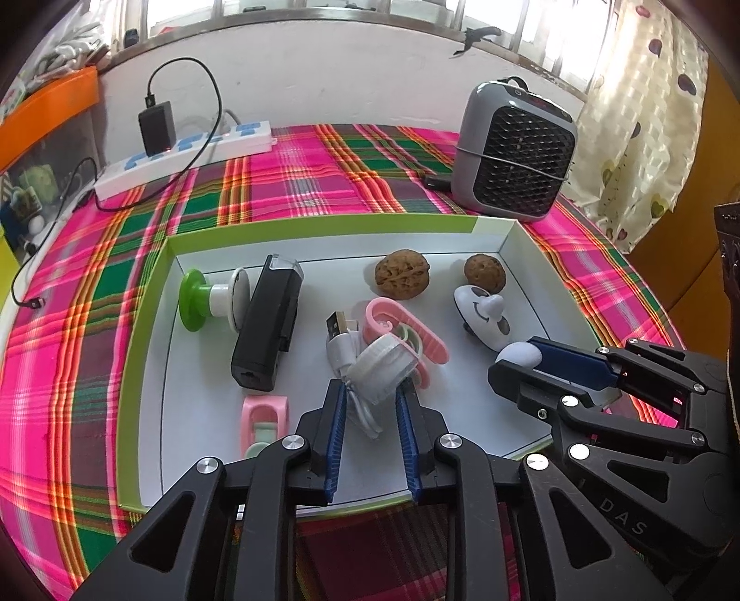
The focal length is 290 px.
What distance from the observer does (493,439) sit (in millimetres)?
124

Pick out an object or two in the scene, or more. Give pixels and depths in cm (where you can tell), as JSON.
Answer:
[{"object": "white tray", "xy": [153, 416], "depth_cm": 9.9}, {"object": "white cable reel", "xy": [382, 363]}, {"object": "pink clip", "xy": [407, 333]}]

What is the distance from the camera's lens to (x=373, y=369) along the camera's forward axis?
0.11 m

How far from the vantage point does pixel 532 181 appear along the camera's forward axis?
20.9cm

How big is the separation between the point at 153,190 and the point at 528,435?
407mm

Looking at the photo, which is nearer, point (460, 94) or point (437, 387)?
point (437, 387)

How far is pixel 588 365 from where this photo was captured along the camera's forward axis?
0.11 metres

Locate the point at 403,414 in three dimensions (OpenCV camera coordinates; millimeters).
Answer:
(11, 34, 94)

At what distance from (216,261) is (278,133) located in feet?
0.97

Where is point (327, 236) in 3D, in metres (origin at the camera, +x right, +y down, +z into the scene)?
(-0.026, -0.048, 0.169)

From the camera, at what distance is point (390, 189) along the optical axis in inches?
10.05

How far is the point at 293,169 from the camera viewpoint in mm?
264

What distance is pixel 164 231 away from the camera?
0.620 feet

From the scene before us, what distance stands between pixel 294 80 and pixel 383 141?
0.653 feet

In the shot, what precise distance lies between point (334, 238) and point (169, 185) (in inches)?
8.44

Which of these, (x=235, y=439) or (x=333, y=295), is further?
(x=333, y=295)

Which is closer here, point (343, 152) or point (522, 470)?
point (522, 470)

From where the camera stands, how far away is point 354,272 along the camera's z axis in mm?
178
